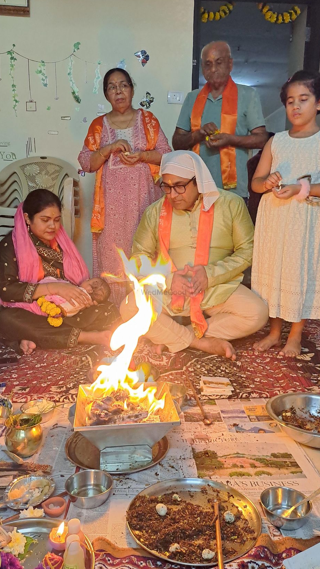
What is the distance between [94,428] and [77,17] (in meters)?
4.52

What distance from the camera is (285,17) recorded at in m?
5.02

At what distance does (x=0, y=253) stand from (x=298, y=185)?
209 cm

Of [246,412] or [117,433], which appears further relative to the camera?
[246,412]

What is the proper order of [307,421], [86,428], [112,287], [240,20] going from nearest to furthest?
[86,428]
[307,421]
[112,287]
[240,20]

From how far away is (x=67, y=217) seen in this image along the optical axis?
13.7 ft

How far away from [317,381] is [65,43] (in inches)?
164

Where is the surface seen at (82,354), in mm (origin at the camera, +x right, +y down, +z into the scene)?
(-517, 472, 2936)

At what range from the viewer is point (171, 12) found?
4.62 metres

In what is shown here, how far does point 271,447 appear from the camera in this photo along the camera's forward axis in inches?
68.3

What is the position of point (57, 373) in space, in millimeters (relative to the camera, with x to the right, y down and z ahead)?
(-607, 530, 2605)

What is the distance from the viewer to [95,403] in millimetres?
1686

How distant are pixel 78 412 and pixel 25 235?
186 centimetres

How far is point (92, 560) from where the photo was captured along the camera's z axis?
1.12 meters

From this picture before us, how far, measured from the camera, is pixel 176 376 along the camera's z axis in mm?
2524

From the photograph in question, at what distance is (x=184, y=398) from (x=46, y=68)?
398 centimetres

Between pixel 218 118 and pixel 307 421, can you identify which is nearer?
pixel 307 421

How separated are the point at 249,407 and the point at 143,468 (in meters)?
0.73

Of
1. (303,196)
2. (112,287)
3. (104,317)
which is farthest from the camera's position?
(112,287)

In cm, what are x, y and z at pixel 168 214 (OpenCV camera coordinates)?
(6, -50, 311)

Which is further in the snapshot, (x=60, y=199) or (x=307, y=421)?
(x=60, y=199)

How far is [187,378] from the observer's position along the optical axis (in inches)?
93.6

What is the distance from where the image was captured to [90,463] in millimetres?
1612
